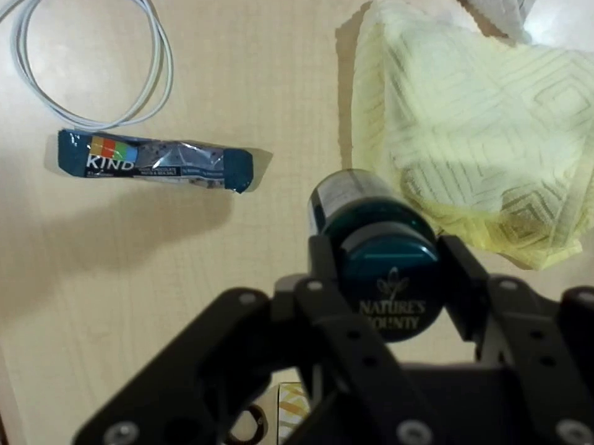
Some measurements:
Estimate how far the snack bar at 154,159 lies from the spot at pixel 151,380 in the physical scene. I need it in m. 0.32
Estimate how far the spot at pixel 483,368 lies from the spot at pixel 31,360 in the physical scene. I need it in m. 0.48
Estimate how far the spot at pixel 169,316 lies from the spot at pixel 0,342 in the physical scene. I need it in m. 0.17
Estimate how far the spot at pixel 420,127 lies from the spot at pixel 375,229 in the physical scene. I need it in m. 0.21
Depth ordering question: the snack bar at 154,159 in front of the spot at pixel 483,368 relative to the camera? No
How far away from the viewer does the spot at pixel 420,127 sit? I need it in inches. 13
